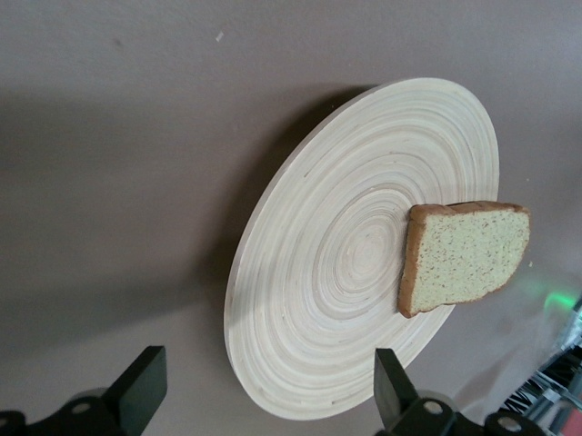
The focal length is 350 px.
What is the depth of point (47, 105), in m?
0.155
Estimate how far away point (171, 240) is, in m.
0.213
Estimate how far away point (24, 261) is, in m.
0.172
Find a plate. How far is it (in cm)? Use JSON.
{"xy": [363, 263], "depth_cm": 31.4}
